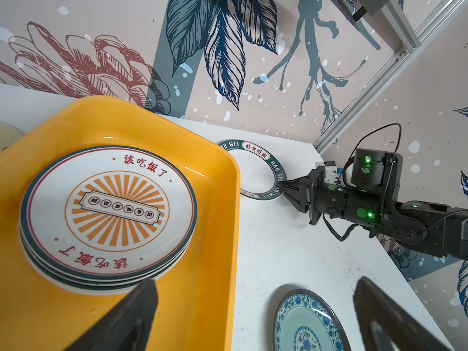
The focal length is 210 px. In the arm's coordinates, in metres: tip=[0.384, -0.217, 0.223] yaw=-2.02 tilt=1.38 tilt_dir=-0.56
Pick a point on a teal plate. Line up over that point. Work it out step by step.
Teal plate: pixel (310, 335)
Going straight down, the gripper lands: below the picture
Offset right in the picture ≈ 0.225 m
Offset up in the picture ≈ 0.053 m
Picture right, in the arm's axes = (cos(yaw), sin(yaw)) = (cos(-2.02), sin(-2.02)) = (-0.434, -0.901)
Picture up, in the arm's axes = (-sin(yaw), cos(yaw)) = (0.901, -0.434)
Move = offset right × picture right + offset up × picture up = 0.225 × (-0.434, -0.901) + 0.053 × (0.901, -0.434) = (-0.050, -0.226) m
Goal = tip + move = (0.384, -0.217) + (-0.050, -0.226) = (0.334, -0.443) m
Distance to move = √((-0.050)² + (-0.226)²) = 0.231 m
Lined up to begin with (within 0.02 m)? 0.231 ≥ 0.02, so no
